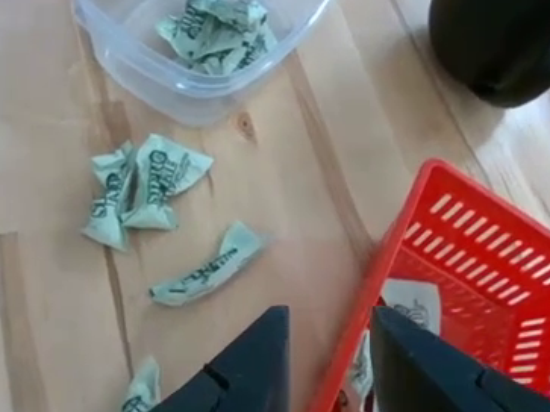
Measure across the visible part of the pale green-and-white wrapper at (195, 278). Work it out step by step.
Real size: about 5.5 cm
Opposite edges: (164, 304), (254, 232)
Size in pixels = sqrt((254 - 164)^2 + (304 - 232)^2) = 115 px
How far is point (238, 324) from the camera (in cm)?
22.7
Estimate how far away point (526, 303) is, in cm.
26.5
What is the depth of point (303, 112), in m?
0.29
